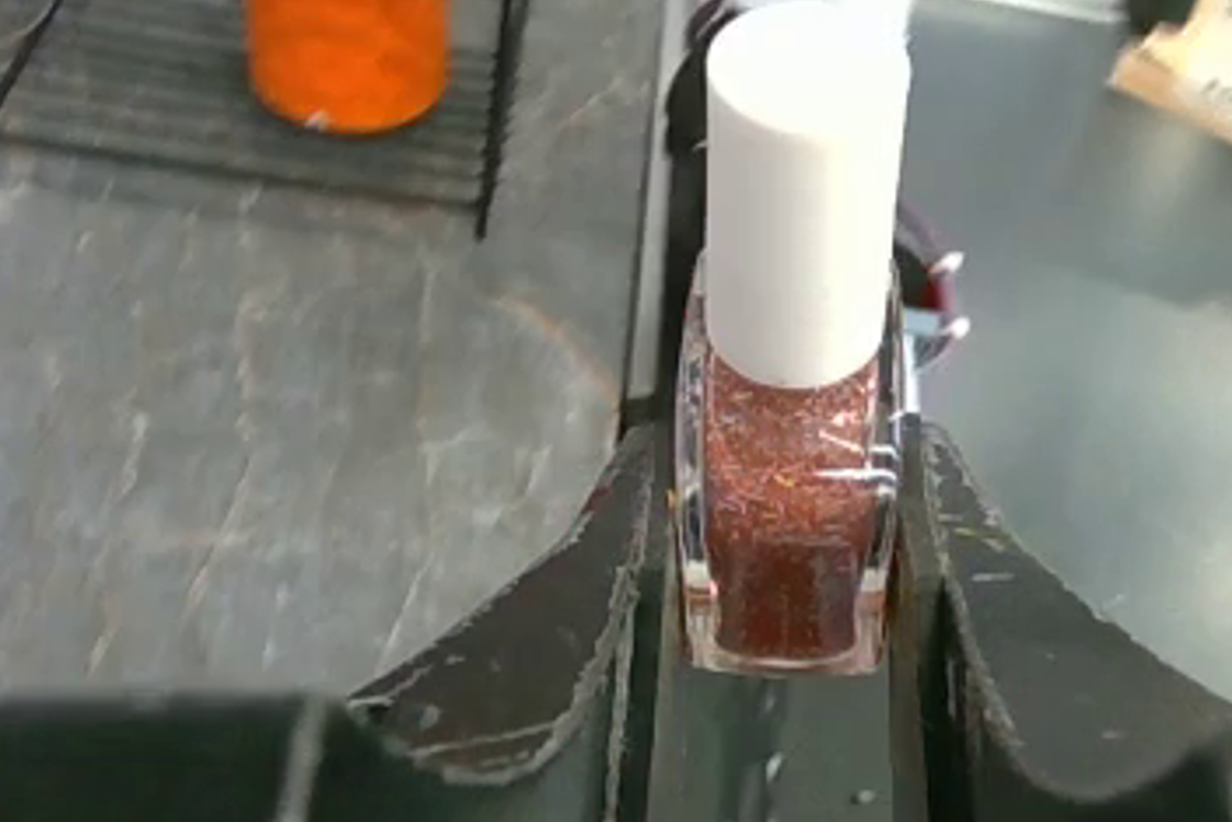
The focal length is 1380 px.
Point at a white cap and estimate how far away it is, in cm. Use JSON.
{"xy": [806, 78], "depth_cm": 10.2}
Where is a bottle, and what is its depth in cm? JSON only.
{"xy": [789, 369], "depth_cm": 12.0}
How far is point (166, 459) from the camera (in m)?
0.510
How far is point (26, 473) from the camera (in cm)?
49.2
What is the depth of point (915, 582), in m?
0.121
